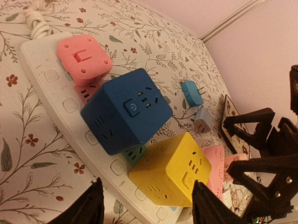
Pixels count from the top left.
image from the wrist: is it up or down to get on the strip at pixel 51,93
[a] down
[b] up
Answer: b
Is the yellow cube at pixel 170,170 further left than the gripper is?
[a] No
[b] Yes
Answer: a
Relative to the TCP, is the blue cube at pixel 126,109 off to the right?
[a] Yes
[b] No
Answer: b
vertical distance from gripper axis to the blue cube at pixel 126,109 (tool frame)?
[a] up: 3 cm
[b] down: 3 cm
Answer: a
